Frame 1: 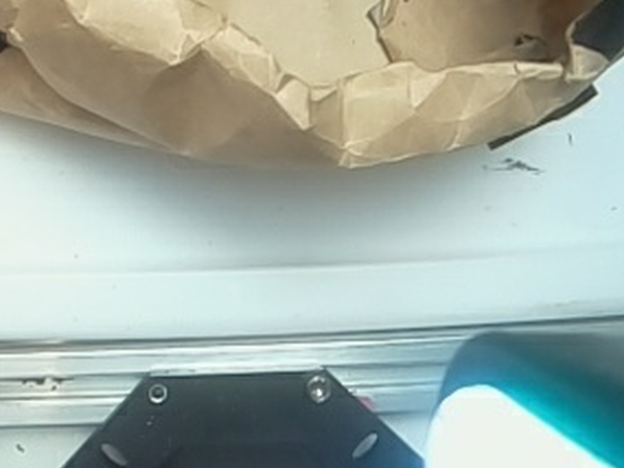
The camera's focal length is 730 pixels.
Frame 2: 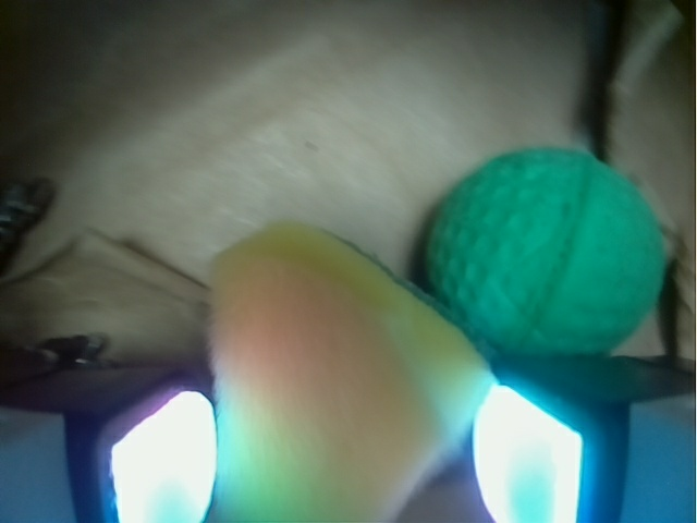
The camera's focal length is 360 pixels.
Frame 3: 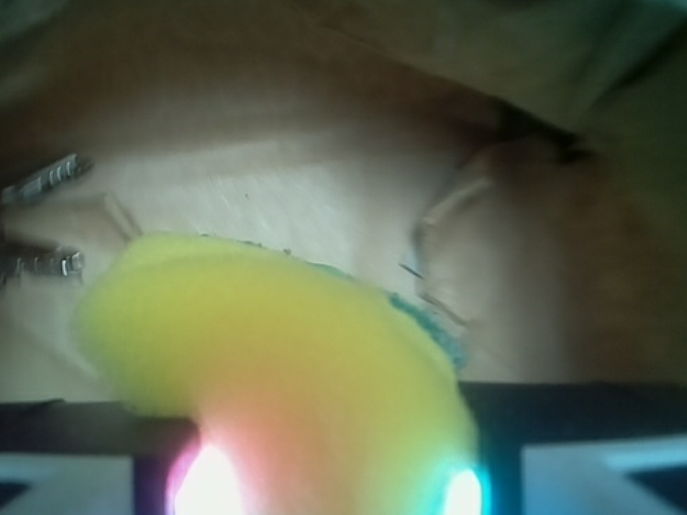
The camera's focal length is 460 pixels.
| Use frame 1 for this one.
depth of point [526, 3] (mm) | 308 |
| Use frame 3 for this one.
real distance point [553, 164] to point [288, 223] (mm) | 104 |
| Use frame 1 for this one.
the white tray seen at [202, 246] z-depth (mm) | 291 |
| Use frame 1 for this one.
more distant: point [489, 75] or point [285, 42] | point [285, 42] |
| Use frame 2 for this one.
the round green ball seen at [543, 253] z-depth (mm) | 56 |
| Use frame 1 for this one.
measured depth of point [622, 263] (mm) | 323 |
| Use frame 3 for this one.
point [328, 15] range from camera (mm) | 130 |
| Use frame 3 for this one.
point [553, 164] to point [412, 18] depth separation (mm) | 68 |
